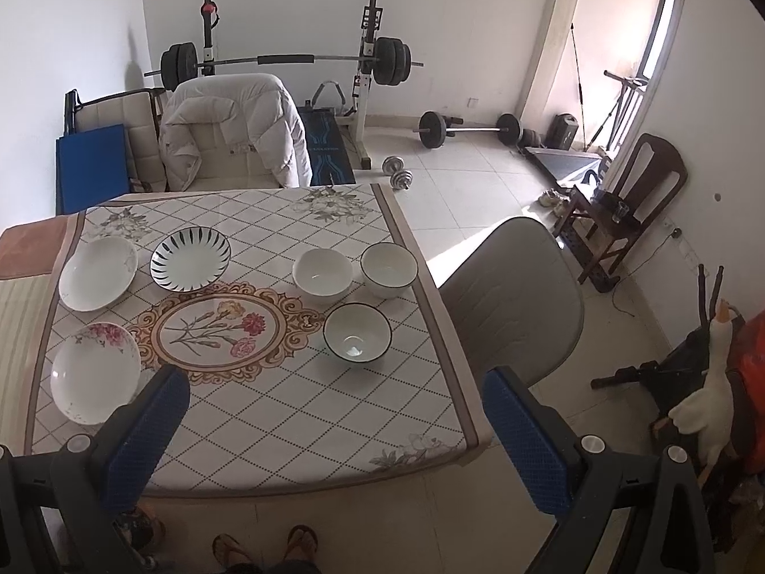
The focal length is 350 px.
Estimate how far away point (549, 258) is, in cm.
64.2
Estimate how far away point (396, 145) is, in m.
2.449
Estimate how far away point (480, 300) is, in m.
0.831
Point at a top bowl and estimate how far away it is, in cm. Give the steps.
Pixel: (389, 266)
Edges: (363, 276), (416, 261)
Span in pixels = sqrt((416 - 363)**2 + (276 - 261)**2) = 55 px
True span ~ 11.1 cm
Depth = focal length * true span / span in pixels = 350 * 11.1 / 55 = 70.6 cm
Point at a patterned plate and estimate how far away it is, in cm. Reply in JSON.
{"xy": [193, 256], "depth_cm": 71.2}
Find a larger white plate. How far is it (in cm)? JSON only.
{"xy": [97, 274], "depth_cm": 65.9}
